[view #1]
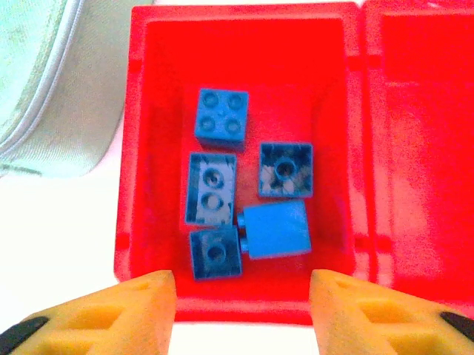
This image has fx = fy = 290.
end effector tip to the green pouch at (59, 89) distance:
5.7in
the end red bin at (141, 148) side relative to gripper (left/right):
left
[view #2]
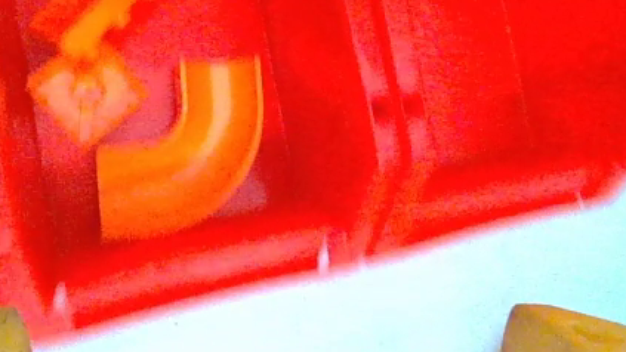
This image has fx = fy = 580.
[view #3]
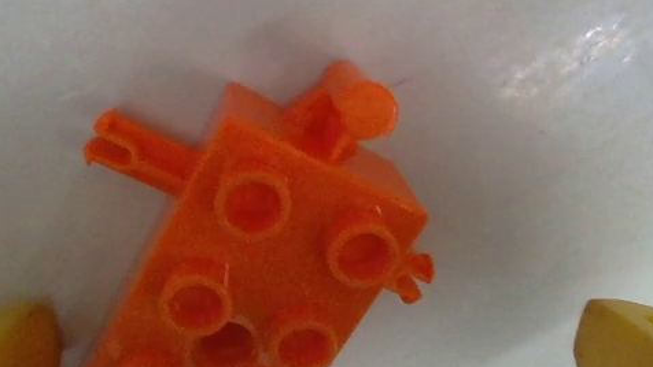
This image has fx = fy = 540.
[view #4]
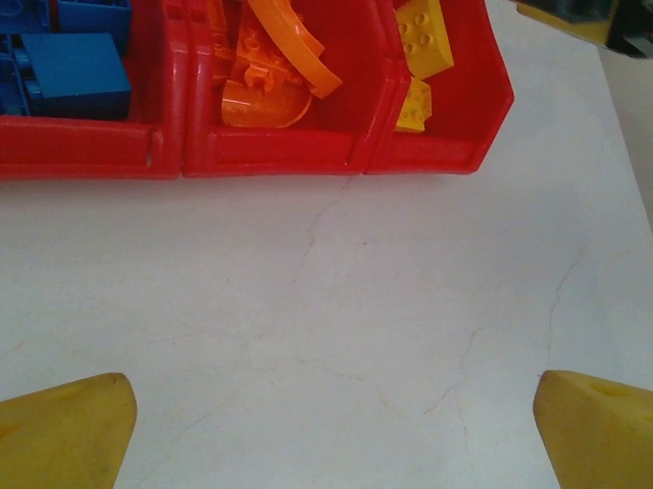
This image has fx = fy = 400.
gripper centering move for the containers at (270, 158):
left by 1.4in, up by 0.6in
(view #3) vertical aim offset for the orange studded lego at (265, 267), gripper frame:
up by 0.9in
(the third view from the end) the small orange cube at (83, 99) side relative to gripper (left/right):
left
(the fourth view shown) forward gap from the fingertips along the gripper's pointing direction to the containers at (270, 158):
6.3in
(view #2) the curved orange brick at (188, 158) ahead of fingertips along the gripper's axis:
4.8in
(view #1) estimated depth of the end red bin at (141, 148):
5.8in
